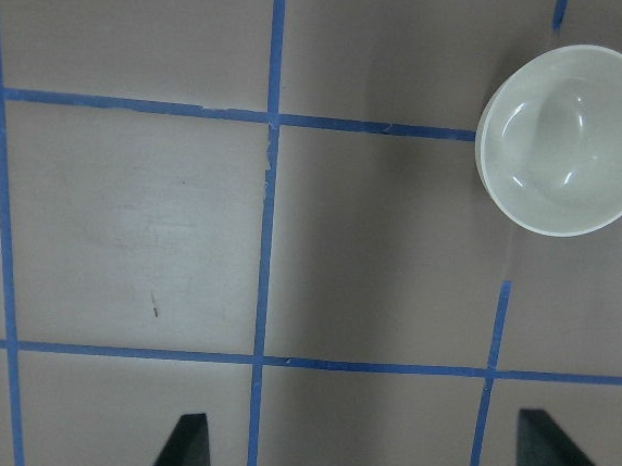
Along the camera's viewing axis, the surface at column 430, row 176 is 18.6 in out.
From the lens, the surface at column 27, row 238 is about 18.7 in away.
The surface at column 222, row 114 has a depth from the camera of 17.9 in.
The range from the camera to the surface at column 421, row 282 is 19.5 in.
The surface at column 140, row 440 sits 20.7 in from the camera.
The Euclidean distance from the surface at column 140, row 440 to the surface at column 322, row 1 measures 18.3 in.
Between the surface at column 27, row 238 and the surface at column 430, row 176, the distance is 15.0 in.
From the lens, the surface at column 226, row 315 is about 19.6 in away.
